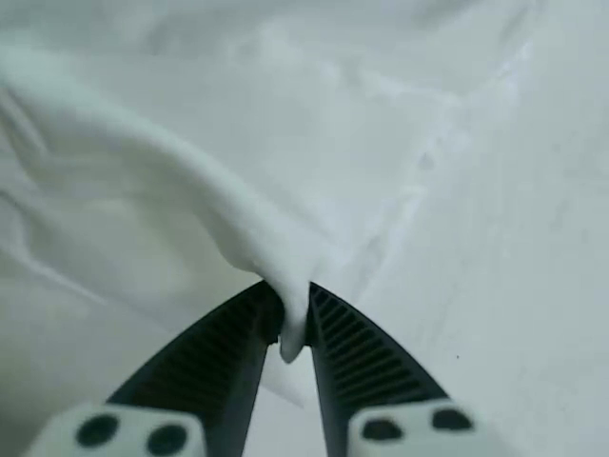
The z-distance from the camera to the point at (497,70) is 6.0 inches.
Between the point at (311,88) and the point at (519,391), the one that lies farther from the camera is the point at (519,391).
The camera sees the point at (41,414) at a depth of 6.3 inches.
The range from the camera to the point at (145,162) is 5.5 inches.
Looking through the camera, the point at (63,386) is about 6.2 inches away.
